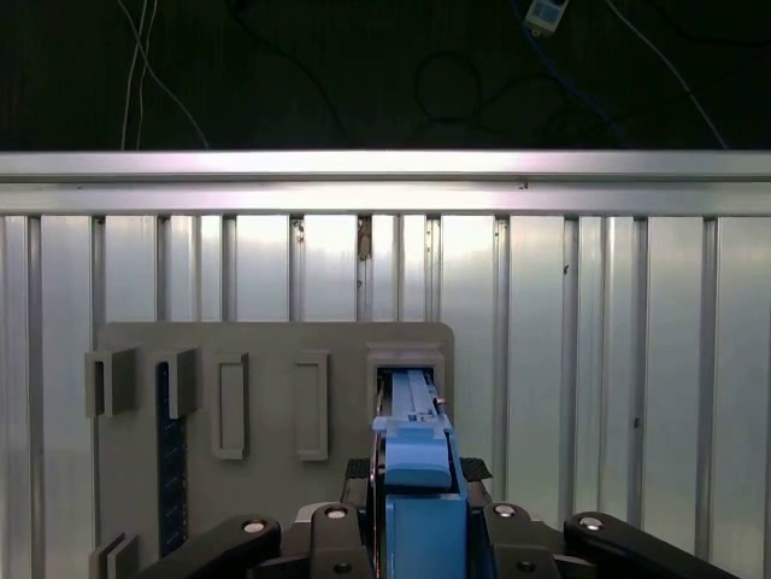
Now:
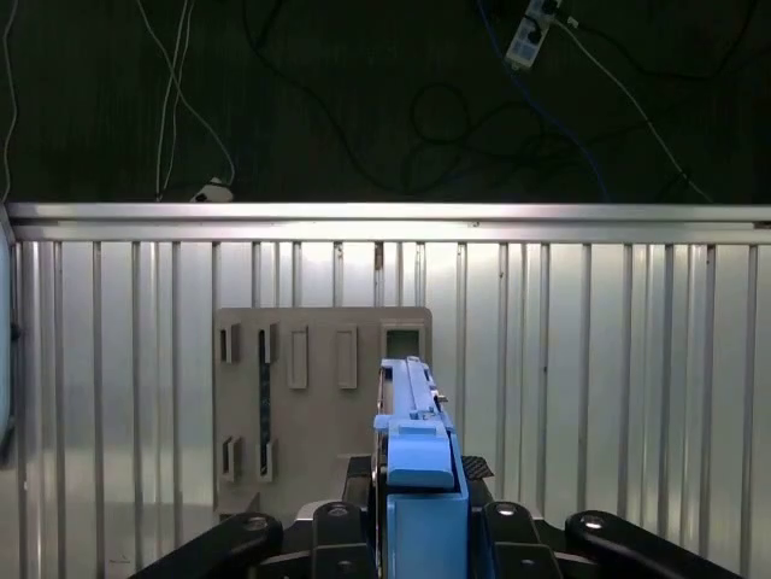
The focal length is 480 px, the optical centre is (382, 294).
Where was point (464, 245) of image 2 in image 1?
[505, 220]
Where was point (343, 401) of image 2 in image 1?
[306, 477]
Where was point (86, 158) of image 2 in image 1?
[38, 141]
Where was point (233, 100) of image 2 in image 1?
[207, 73]
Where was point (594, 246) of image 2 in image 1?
[722, 221]
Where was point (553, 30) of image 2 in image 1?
out of view
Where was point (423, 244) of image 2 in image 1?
[437, 218]
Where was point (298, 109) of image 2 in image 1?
[282, 82]
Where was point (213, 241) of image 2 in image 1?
[94, 215]
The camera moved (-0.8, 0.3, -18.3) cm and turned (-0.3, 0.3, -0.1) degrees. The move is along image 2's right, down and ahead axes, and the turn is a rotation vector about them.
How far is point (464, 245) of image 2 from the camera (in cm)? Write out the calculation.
Match in image 1: (505, 220)
Lens distortion: small
Corrected for the turn = (505, 220) rotated by (0.3, -0.3, 0.1) degrees = (503, 218)
Disparity in x = 503 - 464 = 39 px
Pixels from centre = 503 - 382 = 121 px
Depth = (focal length × move right - pixels from centre × move ahead) / disparity = (480 × (-0.8) - 121 × (-18.3)) / 39 = (-384 - (-2214.3)) / 39 = 1830.3 / 39 = 46.9 cm
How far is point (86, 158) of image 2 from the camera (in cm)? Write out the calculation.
Match in image 1: (38, 141)
Lens distortion: small
Corrected for the turn = (38, 141) rotated by (0.3, -0.3, 0.1) degrees = (34, 137)
Disparity in x = 34 - 86 = -52 px
Pixels from centre = 34 - 382 = -348 px
Depth = (focal length × move right - pixels from centre × move ahead) / disparity = (480 × (-0.8) - (-348) × (-18.3)) / (-52) = (-384 - 6368.4) / (-52) = -6752.4 / (-52) = 129.9 cm
